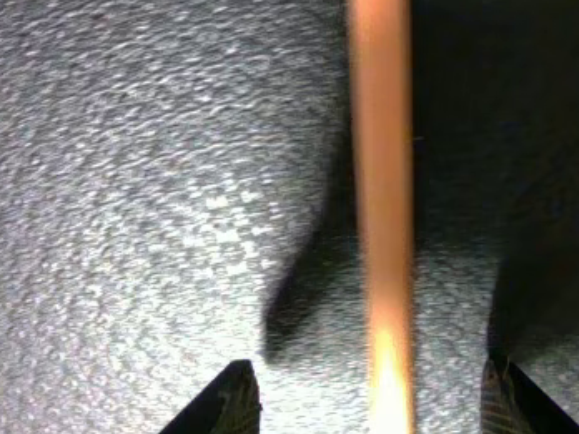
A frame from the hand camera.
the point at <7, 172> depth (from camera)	4.2 inches
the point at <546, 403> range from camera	2.9 inches
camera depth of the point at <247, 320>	4.2 inches
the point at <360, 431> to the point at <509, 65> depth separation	1.2 inches
